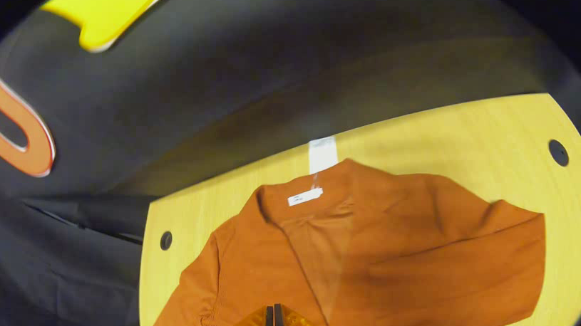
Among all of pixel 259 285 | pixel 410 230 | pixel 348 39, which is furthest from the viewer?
pixel 259 285

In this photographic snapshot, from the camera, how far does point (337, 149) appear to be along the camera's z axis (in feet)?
1.329

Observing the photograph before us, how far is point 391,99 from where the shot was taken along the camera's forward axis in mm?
322

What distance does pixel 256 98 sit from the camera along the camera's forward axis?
27.8 cm

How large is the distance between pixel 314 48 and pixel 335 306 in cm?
35.5

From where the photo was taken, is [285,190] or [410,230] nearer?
[410,230]

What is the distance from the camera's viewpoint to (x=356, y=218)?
0.309 metres

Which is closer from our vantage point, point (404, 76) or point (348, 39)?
point (348, 39)

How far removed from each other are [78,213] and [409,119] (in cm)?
93.3

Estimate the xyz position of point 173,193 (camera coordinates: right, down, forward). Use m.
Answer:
(-0.335, 0.090, 0.594)

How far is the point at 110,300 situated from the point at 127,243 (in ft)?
1.158

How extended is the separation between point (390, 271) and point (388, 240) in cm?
4.7

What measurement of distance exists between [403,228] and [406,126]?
20.5 centimetres

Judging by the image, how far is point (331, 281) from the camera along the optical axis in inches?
10.74

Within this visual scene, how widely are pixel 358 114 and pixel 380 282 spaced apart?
286 millimetres

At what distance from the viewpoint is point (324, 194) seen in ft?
1.175

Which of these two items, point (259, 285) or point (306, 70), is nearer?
point (306, 70)

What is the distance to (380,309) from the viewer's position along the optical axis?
21.1cm

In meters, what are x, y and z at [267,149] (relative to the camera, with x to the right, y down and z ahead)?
(-0.043, -0.031, 0.437)

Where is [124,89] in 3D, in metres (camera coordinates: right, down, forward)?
(-0.184, -0.109, 0.202)

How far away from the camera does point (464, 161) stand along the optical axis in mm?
284

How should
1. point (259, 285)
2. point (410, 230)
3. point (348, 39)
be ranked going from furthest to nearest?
point (259, 285) → point (410, 230) → point (348, 39)

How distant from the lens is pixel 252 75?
9.39 inches
